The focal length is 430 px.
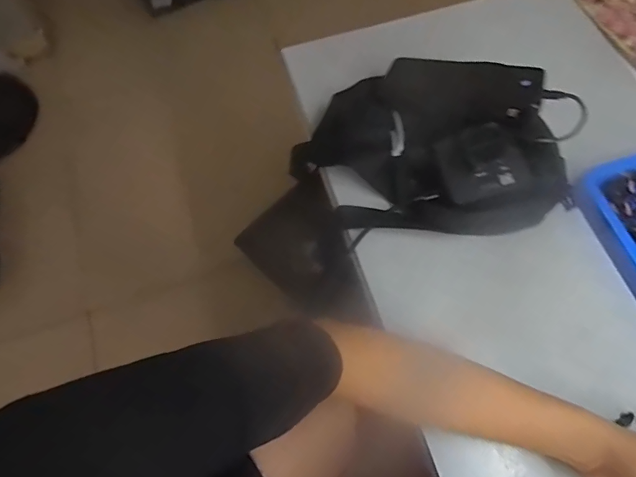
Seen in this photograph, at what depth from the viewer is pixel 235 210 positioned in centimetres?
218.6

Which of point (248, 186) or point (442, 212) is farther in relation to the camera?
point (248, 186)

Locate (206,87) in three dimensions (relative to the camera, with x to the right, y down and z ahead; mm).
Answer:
(-470, -638, 1811)

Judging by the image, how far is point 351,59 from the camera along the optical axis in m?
0.568

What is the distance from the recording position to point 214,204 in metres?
2.125

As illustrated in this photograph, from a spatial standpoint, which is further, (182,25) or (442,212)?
(182,25)

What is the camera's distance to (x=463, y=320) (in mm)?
457

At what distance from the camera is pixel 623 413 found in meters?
0.383

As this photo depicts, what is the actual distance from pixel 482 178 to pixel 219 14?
1.561 metres

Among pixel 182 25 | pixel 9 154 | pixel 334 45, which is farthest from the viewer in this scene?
pixel 182 25

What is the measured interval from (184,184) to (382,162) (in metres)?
1.738

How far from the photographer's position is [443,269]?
0.459 metres

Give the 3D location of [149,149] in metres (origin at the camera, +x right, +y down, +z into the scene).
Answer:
(-0.721, -0.383, 1.844)

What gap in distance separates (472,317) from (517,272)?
6.5 cm

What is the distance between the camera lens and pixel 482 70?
1.450 feet

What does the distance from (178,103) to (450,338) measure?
1650 millimetres

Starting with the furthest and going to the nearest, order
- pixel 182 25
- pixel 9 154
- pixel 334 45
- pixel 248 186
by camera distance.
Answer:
1. pixel 248 186
2. pixel 182 25
3. pixel 9 154
4. pixel 334 45

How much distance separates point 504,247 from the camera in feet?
1.465

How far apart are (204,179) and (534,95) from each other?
1841mm

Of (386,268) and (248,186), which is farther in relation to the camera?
(248,186)

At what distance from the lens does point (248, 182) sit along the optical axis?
2172mm

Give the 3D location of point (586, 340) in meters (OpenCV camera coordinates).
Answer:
(0.260, 0.098, 0.416)

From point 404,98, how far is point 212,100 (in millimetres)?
1564
